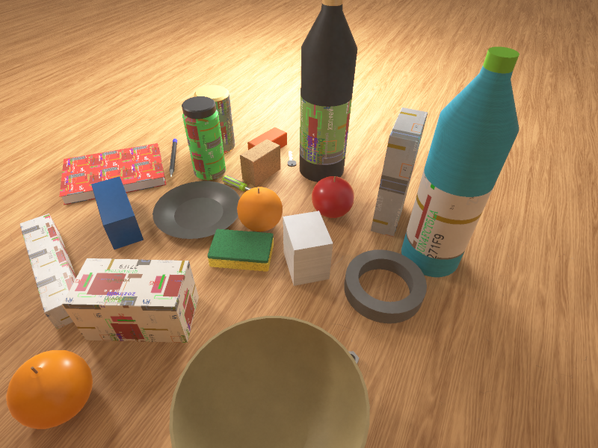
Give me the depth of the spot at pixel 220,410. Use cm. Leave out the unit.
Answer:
43.2
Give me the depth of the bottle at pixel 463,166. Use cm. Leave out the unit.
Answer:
45.5
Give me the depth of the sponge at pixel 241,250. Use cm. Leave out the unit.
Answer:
58.6
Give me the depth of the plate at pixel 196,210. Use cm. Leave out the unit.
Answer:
68.1
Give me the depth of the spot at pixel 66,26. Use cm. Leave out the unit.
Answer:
135.7
